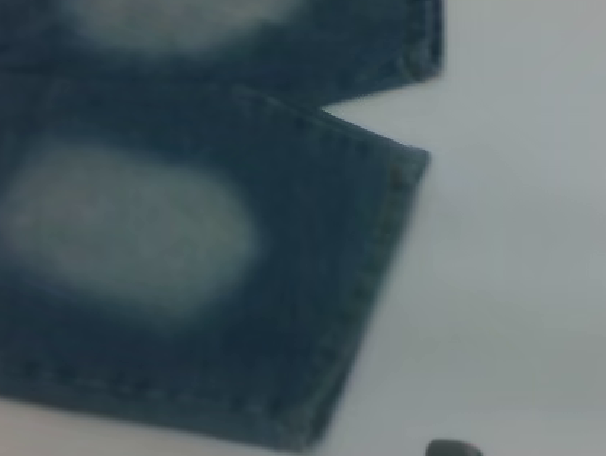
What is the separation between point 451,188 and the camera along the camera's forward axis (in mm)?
491

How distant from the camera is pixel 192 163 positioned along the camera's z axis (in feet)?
1.776

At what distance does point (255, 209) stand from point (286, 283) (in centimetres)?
5.4

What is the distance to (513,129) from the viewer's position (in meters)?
0.501

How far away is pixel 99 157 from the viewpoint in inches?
22.05

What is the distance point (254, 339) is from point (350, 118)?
0.493 ft

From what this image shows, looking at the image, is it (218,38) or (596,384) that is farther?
(218,38)

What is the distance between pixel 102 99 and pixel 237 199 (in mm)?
126

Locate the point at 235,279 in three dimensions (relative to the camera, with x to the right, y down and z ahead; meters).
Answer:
(-0.038, 0.029, 0.493)

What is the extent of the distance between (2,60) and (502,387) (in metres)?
0.401

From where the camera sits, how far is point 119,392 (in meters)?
0.473

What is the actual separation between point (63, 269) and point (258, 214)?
0.119 metres

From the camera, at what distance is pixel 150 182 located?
542 millimetres

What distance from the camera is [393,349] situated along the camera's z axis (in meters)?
0.450

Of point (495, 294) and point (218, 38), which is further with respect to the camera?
point (218, 38)

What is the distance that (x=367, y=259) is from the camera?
480mm

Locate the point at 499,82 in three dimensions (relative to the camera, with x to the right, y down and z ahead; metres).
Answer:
(0.116, -0.086, 0.520)

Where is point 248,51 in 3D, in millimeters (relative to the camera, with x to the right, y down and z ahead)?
(-34, -111, 565)

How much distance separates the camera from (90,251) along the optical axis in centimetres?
52.5

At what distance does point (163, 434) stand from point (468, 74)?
0.272 m

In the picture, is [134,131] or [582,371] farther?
[134,131]
